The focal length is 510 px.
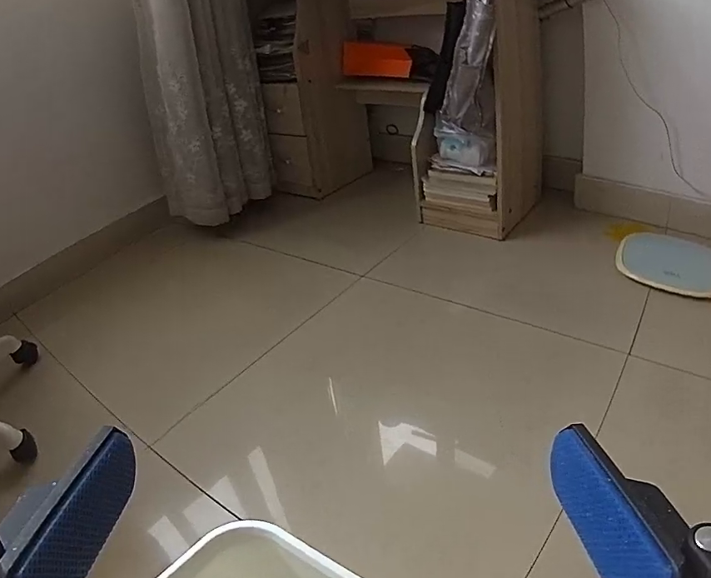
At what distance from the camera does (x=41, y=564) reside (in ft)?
0.21

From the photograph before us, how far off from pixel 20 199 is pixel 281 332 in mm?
837

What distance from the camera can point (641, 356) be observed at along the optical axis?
2.621ft

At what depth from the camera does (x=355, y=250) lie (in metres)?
1.25

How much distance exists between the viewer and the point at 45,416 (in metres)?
0.84

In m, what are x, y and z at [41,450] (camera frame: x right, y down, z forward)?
(-0.564, 0.290, 0.767)

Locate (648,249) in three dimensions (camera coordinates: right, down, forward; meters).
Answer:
(0.688, -0.093, 1.063)

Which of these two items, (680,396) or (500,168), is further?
(500,168)

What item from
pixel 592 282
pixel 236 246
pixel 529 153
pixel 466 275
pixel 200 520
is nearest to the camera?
pixel 200 520

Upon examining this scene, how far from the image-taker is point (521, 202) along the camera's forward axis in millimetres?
1258

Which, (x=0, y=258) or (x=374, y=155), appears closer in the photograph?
(x=0, y=258)

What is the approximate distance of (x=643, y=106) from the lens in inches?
41.48

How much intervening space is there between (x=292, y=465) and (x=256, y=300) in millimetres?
471

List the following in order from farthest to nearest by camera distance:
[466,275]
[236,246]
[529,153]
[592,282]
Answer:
[236,246]
[529,153]
[466,275]
[592,282]

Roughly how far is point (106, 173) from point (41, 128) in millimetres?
253

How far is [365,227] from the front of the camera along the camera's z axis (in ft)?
4.40

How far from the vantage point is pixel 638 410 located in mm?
702

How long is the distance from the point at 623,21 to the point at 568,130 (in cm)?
36.2

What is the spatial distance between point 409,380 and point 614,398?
345mm

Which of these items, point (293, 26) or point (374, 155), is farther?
point (374, 155)

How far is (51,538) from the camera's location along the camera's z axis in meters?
0.07

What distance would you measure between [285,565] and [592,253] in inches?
39.78

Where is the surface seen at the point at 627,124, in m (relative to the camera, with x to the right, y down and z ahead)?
(0.678, -0.409, 1.106)
